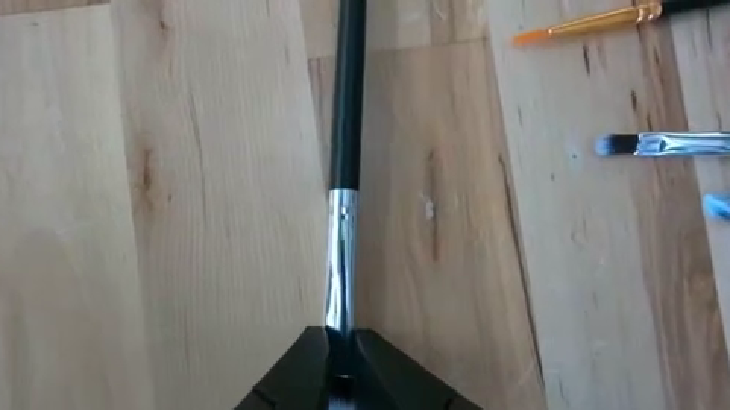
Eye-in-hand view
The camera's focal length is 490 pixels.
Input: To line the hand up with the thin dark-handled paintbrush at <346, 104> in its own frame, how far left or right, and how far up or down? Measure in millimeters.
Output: left: 1 millimeter, then up: 54 millimeters
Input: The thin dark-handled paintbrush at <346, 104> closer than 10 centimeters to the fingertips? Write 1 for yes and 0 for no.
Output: 1
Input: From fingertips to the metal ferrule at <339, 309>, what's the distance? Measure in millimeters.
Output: 14 millimeters
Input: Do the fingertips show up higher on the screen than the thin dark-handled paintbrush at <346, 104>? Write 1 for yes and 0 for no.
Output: 0
